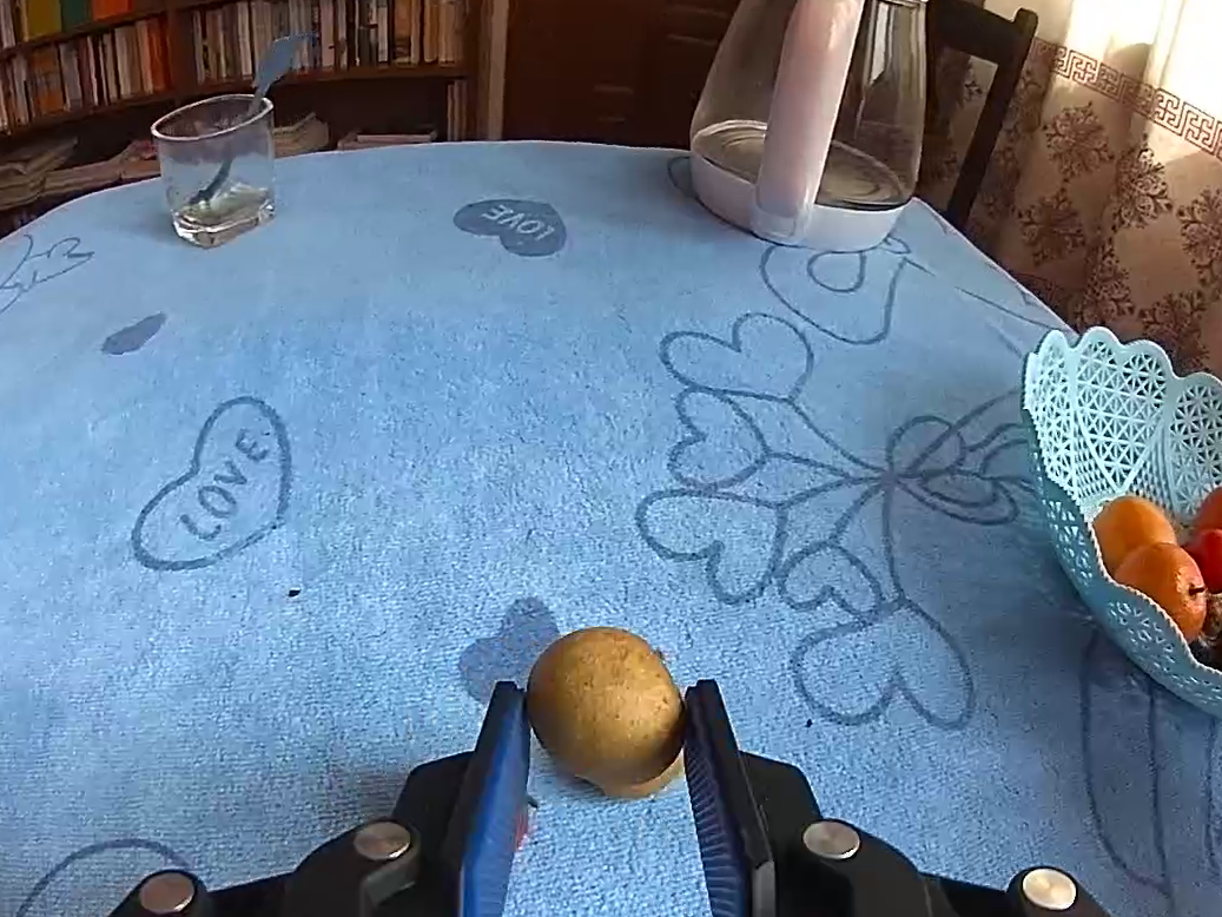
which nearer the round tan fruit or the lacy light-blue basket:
the round tan fruit
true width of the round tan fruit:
1.0 inches
